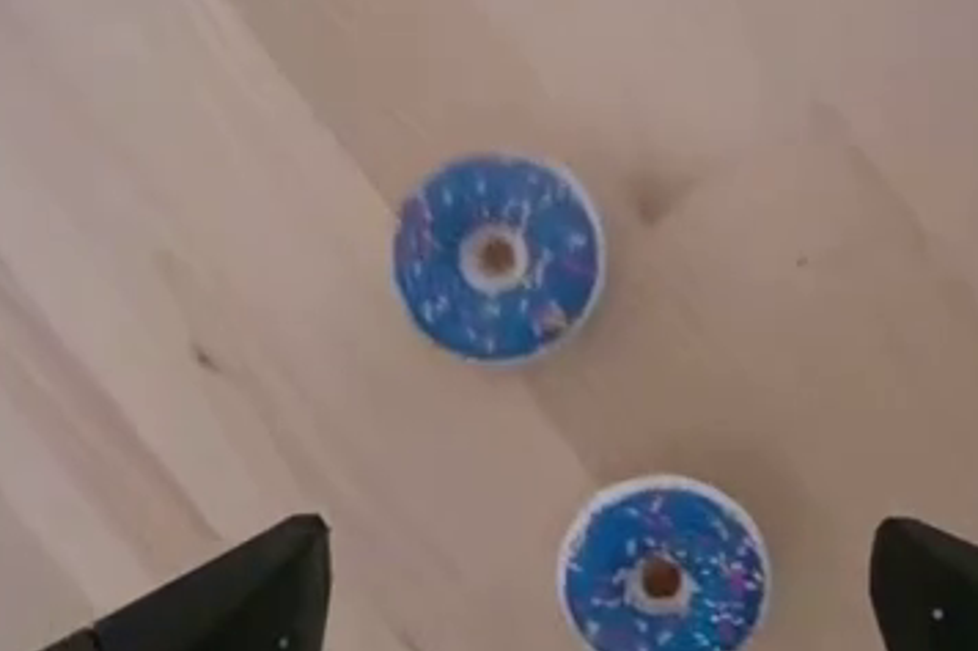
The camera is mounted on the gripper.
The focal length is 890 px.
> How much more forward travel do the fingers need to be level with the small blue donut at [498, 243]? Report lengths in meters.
0.100
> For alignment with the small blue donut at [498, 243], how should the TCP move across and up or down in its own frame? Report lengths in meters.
left by 0.017, up by 0.023
